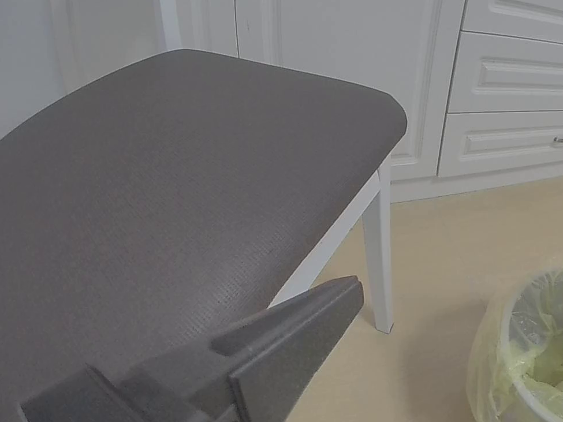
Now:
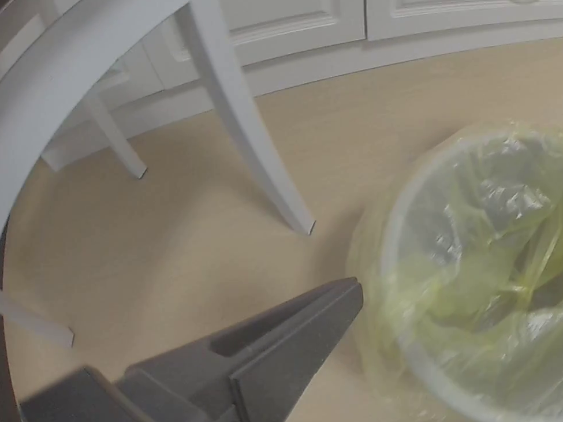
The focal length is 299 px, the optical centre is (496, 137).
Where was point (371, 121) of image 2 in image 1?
[437, 244]
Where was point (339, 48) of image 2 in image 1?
[415, 181]
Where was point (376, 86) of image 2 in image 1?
[440, 213]
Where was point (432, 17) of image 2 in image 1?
[489, 161]
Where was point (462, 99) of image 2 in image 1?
[510, 229]
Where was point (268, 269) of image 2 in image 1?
[353, 357]
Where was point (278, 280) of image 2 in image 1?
[362, 366]
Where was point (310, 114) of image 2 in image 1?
hidden
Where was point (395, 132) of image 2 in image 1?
[457, 255]
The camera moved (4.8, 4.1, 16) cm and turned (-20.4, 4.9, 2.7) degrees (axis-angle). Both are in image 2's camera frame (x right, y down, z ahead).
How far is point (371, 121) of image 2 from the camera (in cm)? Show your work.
Same point in image 1: (437, 244)
Lens distortion: too large to triangulate
Depth by eye ≈ 53.7 cm
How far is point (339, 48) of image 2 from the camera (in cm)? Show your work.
Same point in image 1: (415, 181)
Lens distortion: too large to triangulate
Depth by eye ≈ 54.3 cm
